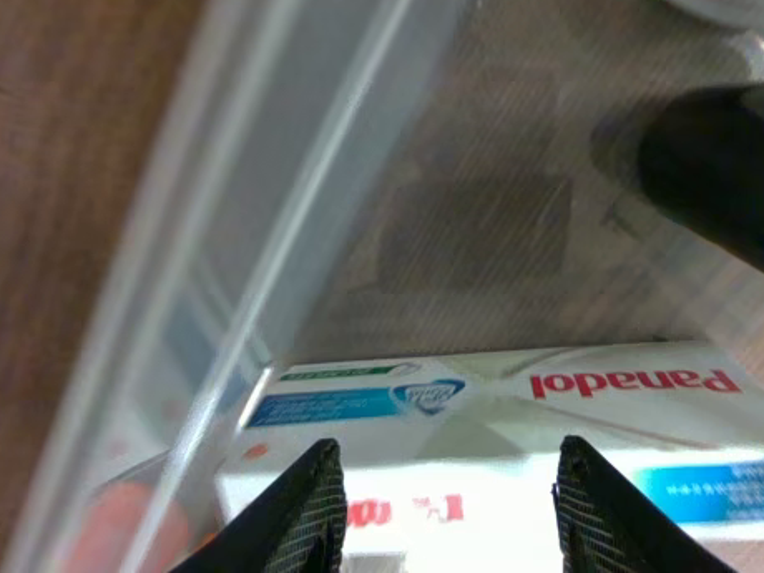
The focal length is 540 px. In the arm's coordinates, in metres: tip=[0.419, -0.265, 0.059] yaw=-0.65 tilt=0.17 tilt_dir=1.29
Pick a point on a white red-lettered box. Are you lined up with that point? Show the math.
White red-lettered box: at (450, 424)
Going straight down, the gripper lands at: (458, 396)
Offset right in the image ~ -0.001 m
Offset up in the image ~ -0.005 m
Image right, in the arm's axes = (cos(yaw), sin(yaw)) = (cos(-0.65), sin(-0.65)) = (0.796, -0.605)
Image up, in the arm's axes = (-sin(yaw), cos(yaw)) = (0.605, 0.796)
Move = offset right * image right + offset up * image up = -0.001 * (0.796, -0.605) + (-0.005) * (0.605, 0.796) = (-0.004, -0.003) m
Target = tip + move = (0.419, -0.265) + (-0.004, -0.003) = (0.415, -0.268) m
Length of the move = sqrt((-0.004)**2 + (-0.003)**2) = 0.005 m
Lined up (within 0.02 m)? 0.005 < 0.02, so yes
